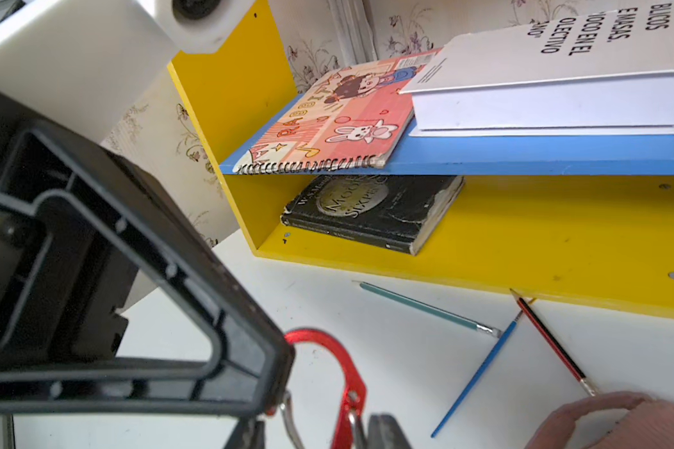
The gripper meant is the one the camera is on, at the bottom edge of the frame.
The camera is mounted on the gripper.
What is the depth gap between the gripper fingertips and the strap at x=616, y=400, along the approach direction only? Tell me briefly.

Still 0.146 m.

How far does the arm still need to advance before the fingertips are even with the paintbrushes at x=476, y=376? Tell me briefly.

Estimated 0.198 m.

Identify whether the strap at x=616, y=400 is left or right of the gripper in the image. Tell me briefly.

Pretty sure it's right.

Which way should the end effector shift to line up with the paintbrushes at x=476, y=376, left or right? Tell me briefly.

My answer: right.

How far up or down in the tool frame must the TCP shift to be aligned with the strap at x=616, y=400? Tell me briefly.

It's 0.165 m down.

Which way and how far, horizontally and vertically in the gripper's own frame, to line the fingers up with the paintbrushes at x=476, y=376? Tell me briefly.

It's 0.140 m to the right and 0.202 m down.

